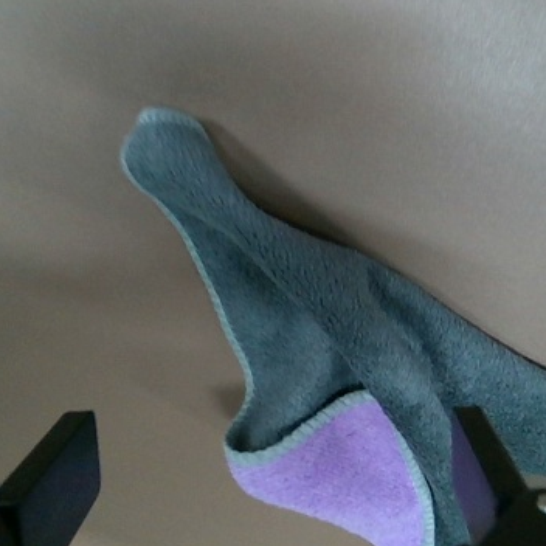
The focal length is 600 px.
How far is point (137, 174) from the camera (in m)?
0.224
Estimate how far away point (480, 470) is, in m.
0.122
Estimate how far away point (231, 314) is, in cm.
23.5
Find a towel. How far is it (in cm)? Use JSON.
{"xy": [360, 365], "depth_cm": 21.9}
